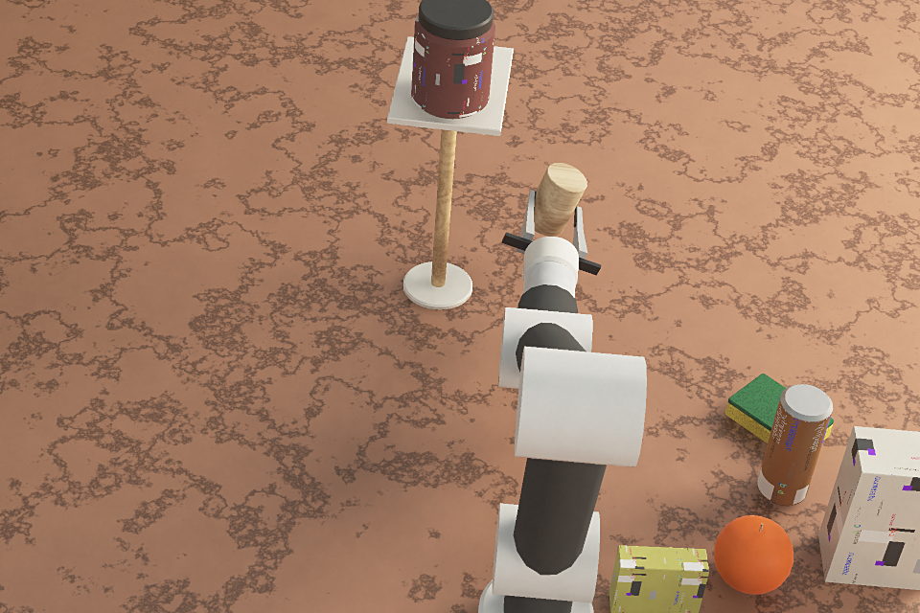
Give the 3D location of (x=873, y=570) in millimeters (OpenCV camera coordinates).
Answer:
(410, 262, 1593)

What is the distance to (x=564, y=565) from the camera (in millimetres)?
1413

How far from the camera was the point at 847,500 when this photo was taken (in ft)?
5.072

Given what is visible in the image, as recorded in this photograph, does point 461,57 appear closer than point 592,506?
No

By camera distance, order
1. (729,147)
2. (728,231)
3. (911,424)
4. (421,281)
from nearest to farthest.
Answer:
(911,424)
(421,281)
(728,231)
(729,147)

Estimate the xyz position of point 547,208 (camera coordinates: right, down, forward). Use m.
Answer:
(0.101, -0.113, 1.852)

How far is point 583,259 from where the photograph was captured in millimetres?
1799

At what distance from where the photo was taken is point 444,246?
1.858 m

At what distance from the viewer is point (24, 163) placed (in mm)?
2041

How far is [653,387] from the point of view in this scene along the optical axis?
1805 millimetres

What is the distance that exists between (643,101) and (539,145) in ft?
0.627

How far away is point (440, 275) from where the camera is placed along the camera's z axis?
6.189ft

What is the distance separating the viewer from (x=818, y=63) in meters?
2.338

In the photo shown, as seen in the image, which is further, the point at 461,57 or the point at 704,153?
the point at 704,153

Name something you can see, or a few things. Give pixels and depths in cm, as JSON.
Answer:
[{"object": "box", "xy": [658, 579], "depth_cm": 152.5}, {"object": "cylinder", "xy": [557, 198], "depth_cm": 184.0}]

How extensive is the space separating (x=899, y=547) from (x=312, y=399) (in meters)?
0.634

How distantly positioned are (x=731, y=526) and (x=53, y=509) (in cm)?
67.8

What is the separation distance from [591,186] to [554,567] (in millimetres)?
779
